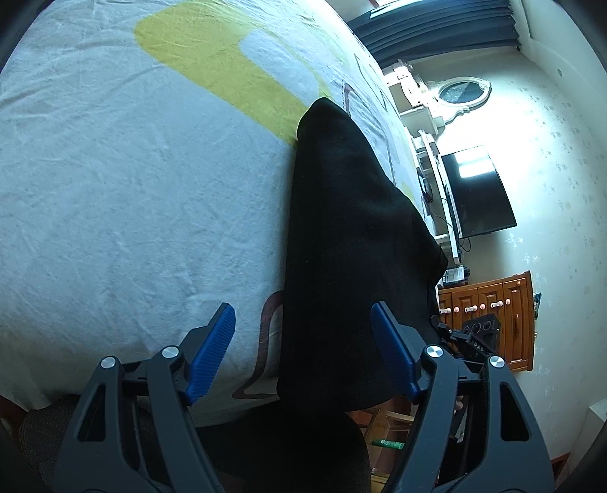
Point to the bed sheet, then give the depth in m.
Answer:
[114, 170], 0.072 m

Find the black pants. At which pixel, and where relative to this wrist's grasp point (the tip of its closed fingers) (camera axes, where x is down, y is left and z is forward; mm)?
[349,235], offset (-42, -31, 21)

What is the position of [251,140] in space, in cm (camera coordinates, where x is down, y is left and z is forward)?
(-7.2, 3.4, 14.3)

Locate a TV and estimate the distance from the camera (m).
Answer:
[477, 193], 1.408 m

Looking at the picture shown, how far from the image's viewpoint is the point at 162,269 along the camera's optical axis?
87 millimetres

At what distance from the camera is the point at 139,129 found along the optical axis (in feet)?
0.268

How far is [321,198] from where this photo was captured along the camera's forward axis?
0.151 meters

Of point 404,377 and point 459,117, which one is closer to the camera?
point 404,377

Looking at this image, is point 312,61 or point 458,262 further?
point 458,262

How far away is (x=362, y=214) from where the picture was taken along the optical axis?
162mm

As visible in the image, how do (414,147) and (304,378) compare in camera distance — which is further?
(414,147)

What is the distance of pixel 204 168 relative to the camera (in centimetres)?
11.1

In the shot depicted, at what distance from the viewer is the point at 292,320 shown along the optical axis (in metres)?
0.131

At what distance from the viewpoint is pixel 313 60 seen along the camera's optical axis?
11.58 inches

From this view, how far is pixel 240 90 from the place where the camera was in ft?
0.469

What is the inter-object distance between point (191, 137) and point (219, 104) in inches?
1.51

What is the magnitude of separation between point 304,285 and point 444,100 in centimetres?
294.0

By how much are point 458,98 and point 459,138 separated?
600 mm

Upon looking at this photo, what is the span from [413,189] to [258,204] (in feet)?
2.197

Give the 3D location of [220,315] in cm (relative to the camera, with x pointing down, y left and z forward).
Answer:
(3.0, 3.6, 9.5)
